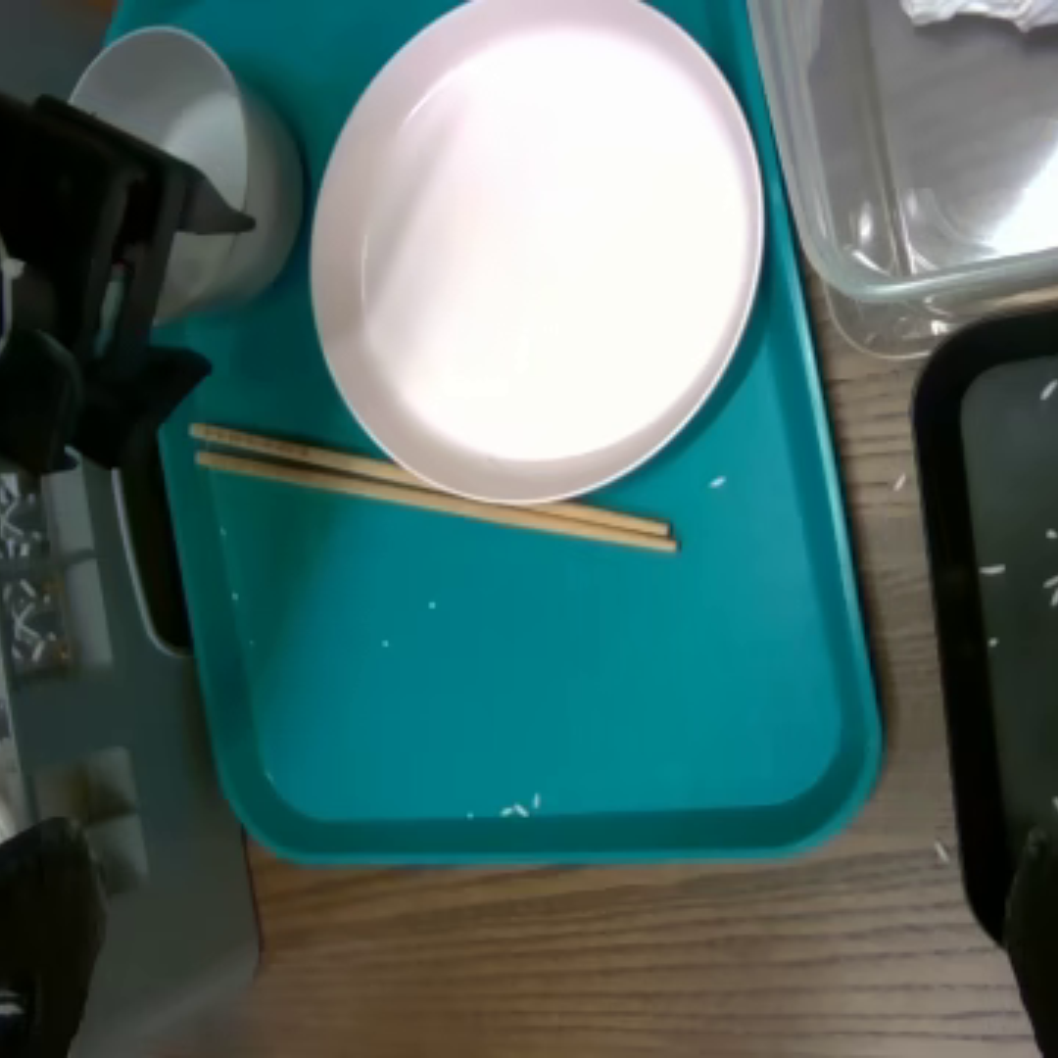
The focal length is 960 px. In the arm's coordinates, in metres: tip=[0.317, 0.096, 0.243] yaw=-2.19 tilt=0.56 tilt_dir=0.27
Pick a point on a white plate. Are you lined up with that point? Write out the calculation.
White plate: at (536, 245)
Going straight down, the gripper lands at: (881, 574)
Error right in the image ≈ -0.129 m
Error up in the image ≈ 0.117 m
Image right, in the arm's axes = (cos(yaw), sin(yaw)) = (cos(-2.19), sin(-2.19)) = (-0.580, -0.814)
Image up, in the arm's axes = (-sin(yaw), cos(yaw)) = (0.814, -0.580)
Move = error right · image right + error up · image up = -0.129 · (-0.580, -0.814) + 0.117 · (0.814, -0.580) = (0.170, 0.037) m
Goal = tip + move = (0.317, 0.096) + (0.170, 0.037) = (0.487, 0.133) m
Length of the move = √(0.170² + 0.037²) = 0.174 m
Lined up (within 0.02 m)? 0.174 ≥ 0.02, so no
